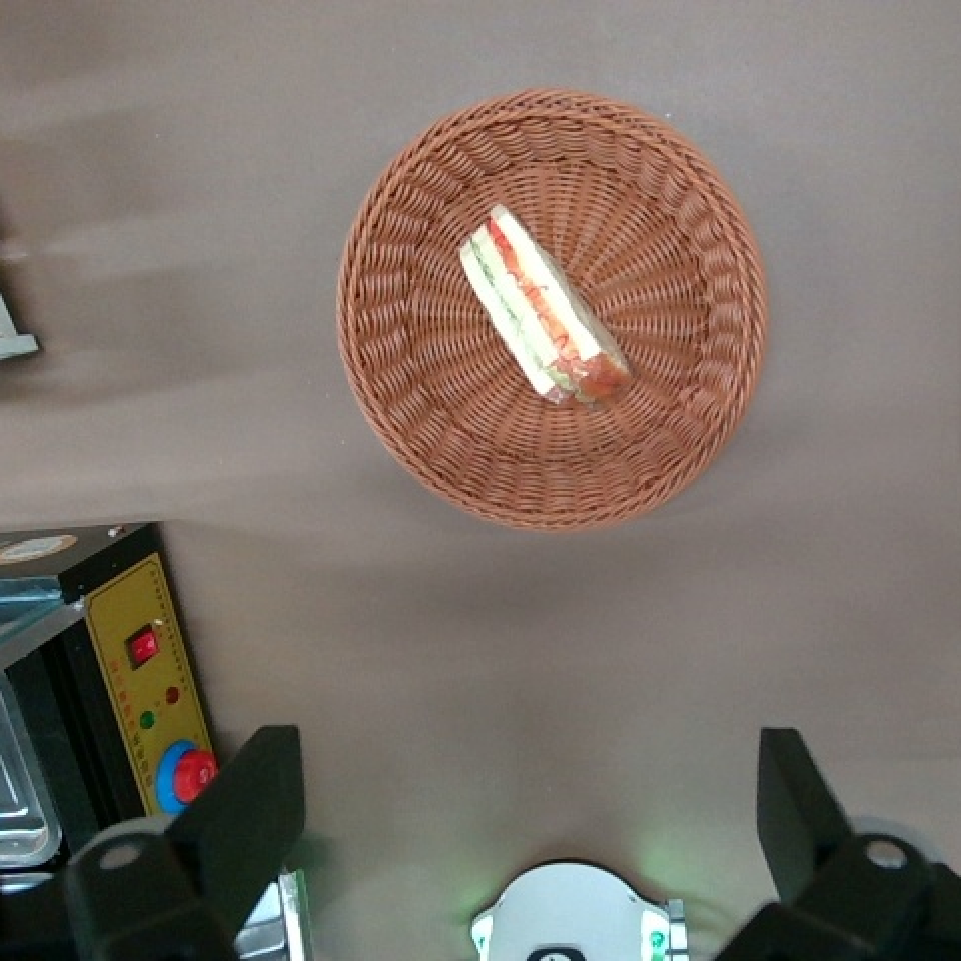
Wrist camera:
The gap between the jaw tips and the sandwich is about 32.7 centimeters.
